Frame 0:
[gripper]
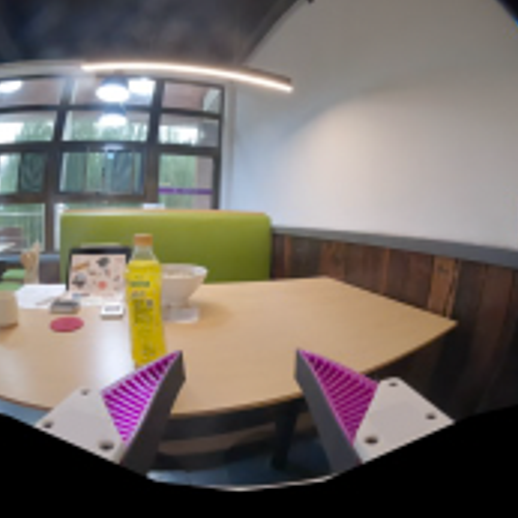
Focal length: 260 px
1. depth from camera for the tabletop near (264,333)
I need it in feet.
1.9ft
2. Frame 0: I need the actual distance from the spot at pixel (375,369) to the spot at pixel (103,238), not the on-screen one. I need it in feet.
4.8ft
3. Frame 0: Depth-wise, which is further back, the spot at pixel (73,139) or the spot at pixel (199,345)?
The spot at pixel (73,139)
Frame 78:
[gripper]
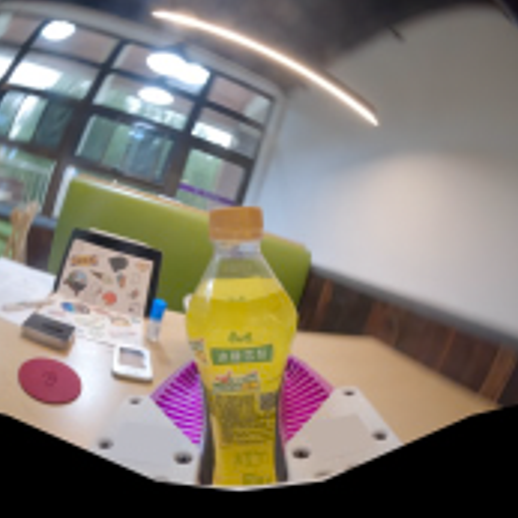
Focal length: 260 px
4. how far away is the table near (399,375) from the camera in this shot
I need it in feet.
2.1ft
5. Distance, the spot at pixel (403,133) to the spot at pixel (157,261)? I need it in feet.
5.3ft
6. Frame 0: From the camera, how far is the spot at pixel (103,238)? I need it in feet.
4.3ft
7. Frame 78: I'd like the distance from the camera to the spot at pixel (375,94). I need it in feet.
5.2ft
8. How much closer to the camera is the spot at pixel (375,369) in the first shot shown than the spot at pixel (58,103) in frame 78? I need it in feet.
4.8ft
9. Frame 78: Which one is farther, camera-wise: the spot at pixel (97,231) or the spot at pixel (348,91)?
The spot at pixel (348,91)
